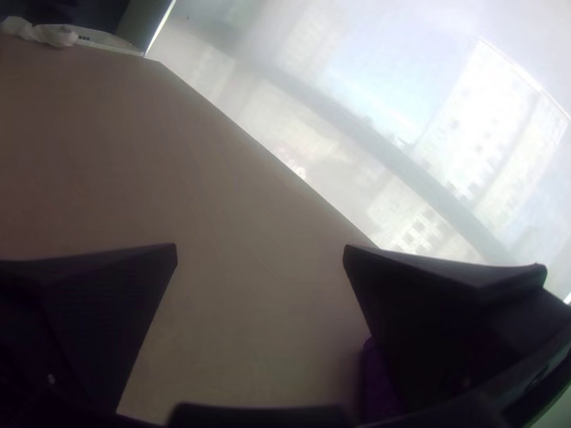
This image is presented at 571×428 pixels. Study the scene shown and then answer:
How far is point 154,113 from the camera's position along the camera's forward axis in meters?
0.443

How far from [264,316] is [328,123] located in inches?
22.93

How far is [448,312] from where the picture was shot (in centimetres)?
5.8

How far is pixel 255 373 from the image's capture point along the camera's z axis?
0.193 m

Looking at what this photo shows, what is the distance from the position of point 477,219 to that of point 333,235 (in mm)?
410

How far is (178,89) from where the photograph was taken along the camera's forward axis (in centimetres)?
64.1

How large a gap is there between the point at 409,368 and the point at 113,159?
348 millimetres

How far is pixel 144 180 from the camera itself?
295 millimetres

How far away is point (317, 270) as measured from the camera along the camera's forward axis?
14.28 inches

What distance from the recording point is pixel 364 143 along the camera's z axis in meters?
0.667

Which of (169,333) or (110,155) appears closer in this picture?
(169,333)

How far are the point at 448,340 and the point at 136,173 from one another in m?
0.335

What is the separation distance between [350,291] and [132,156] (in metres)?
0.347

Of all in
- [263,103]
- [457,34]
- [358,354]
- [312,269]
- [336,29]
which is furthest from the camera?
[263,103]

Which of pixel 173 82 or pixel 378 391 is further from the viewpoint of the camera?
pixel 173 82

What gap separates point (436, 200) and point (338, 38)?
1.670 ft

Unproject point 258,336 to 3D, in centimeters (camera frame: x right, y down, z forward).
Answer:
(-2.2, 11.1, 22.7)

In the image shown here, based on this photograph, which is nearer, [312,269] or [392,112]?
[312,269]

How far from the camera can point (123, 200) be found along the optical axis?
0.248 metres

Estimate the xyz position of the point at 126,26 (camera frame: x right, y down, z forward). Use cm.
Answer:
(-94.2, -110.4, 113.1)

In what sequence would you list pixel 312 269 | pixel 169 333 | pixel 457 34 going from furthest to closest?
pixel 457 34 > pixel 312 269 > pixel 169 333

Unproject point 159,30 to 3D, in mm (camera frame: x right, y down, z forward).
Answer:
(-588, -860, 972)

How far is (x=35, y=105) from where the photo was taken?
239 millimetres
